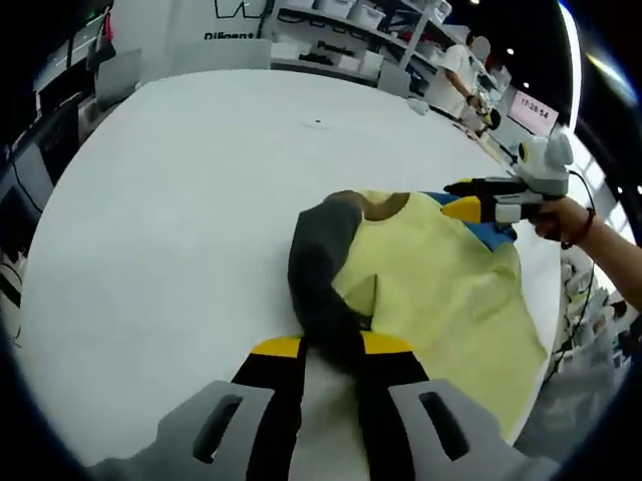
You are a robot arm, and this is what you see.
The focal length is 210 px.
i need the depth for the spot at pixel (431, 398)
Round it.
5cm.
